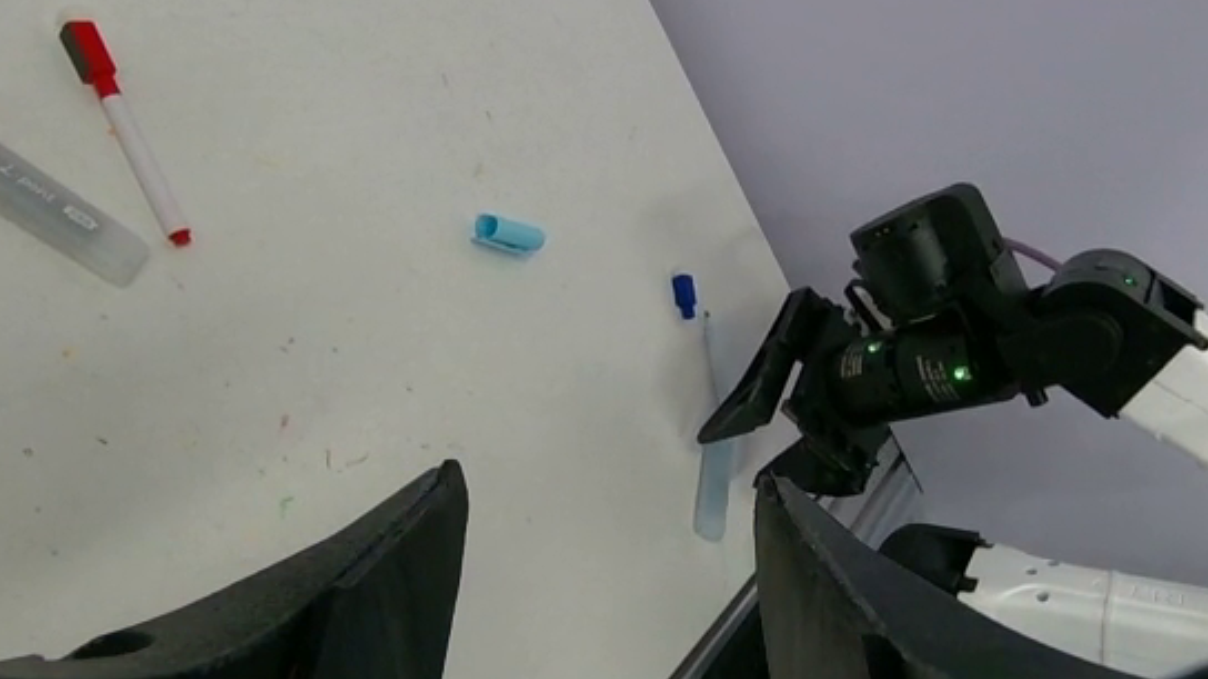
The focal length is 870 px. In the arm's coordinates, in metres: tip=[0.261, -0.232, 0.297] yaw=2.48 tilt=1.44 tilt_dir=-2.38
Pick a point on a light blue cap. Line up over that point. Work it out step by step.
Light blue cap: at (507, 236)
Where the gripper would land: (92, 676)
Gap right in the picture ≈ 0.146 m
Gap up in the picture ≈ 0.276 m
Picture right, in the arm's axes = (cos(yaw), sin(yaw)) = (cos(2.48), sin(2.48)) = (-0.789, 0.614)
Picture up, in the arm's axes = (-sin(yaw), cos(yaw)) = (-0.614, -0.789)
Move = gap right × picture right + gap up × picture up = 0.146 × (-0.789, 0.614) + 0.276 × (-0.614, -0.789) = (-0.285, -0.128) m
Goal = tip + move = (0.261, -0.232) + (-0.285, -0.128) = (-0.024, -0.360) m
Distance to move = √((-0.285)² + (-0.128)²) = 0.312 m
Already lined up (within 0.02 m)? 0.312 ≥ 0.02, so no
